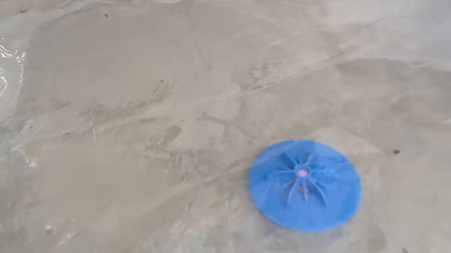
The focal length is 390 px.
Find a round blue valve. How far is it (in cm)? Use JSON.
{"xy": [305, 186], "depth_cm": 18.9}
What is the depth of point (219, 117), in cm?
24.7
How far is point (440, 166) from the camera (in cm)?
19.1
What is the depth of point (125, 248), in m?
0.19
